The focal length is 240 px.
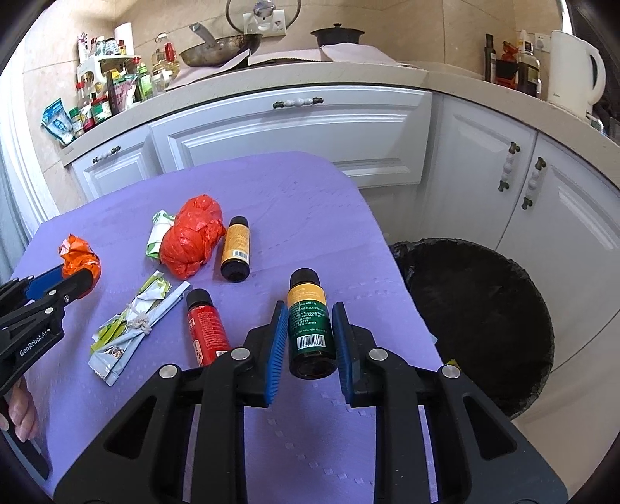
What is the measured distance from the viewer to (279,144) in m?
0.559

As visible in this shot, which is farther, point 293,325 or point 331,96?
point 331,96

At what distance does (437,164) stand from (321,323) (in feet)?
2.354

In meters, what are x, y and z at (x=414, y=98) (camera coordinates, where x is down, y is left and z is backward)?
(-0.413, -0.284, -0.511)

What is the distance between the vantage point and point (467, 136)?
46.6 cm

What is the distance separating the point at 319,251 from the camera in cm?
20.0

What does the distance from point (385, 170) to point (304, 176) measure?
0.441 metres

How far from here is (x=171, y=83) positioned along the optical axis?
502mm

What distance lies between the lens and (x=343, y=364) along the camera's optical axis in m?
0.079

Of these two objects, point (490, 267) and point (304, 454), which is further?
point (490, 267)

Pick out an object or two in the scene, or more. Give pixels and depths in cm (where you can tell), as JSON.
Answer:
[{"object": "red bottle", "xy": [205, 328], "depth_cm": 13.0}, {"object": "black-lined trash bin", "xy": [477, 322], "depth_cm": 30.5}, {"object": "yellow-labelled bottle", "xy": [235, 248], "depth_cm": 18.2}, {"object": "white kettle", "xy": [574, 70]}, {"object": "yellow band", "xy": [306, 294]}, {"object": "red bag", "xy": [192, 237], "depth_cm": 17.9}]

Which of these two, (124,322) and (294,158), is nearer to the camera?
(124,322)

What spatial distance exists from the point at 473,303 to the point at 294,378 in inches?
13.12

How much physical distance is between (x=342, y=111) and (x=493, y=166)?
396 mm

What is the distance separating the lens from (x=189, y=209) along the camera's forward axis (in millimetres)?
197

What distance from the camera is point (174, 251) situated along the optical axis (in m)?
0.170

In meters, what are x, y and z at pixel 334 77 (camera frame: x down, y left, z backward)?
(-0.435, -0.061, -0.485)

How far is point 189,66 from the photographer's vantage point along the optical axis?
22.53 inches
